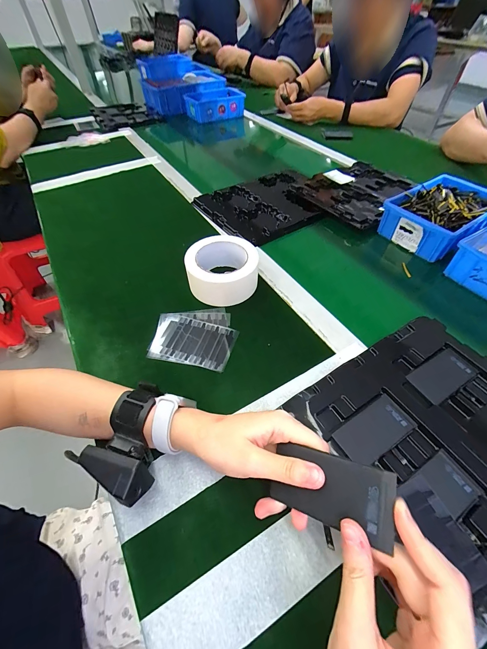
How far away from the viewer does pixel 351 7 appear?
1.031 metres

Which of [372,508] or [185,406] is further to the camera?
[185,406]

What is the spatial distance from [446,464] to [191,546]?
0.851ft

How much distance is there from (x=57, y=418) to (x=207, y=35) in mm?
1932

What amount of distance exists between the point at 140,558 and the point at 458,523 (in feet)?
0.933

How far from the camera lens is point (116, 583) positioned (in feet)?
1.074

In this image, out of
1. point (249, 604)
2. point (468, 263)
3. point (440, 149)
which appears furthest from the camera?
point (440, 149)

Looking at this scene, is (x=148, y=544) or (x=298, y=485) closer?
(x=298, y=485)

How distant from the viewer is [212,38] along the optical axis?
4.543 feet

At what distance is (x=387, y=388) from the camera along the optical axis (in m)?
0.321

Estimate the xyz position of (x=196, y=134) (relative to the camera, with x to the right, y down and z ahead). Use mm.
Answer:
(-166, -676, 958)

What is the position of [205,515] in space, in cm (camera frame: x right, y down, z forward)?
(-3.6, 18.1, 25.5)

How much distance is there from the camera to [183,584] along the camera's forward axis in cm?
22.4

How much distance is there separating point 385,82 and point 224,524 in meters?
1.471

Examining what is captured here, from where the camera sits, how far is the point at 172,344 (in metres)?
0.375

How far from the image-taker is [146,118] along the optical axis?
3.299 feet

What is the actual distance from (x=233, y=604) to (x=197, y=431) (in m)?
0.138

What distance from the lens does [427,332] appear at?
1.231ft

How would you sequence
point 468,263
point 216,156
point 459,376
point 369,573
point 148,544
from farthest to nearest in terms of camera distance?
point 216,156, point 468,263, point 459,376, point 148,544, point 369,573

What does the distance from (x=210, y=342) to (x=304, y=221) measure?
35.2 centimetres

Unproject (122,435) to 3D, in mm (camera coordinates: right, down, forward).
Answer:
(-117, 108, 261)

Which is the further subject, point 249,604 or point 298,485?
point 249,604

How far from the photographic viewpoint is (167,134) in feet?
3.281
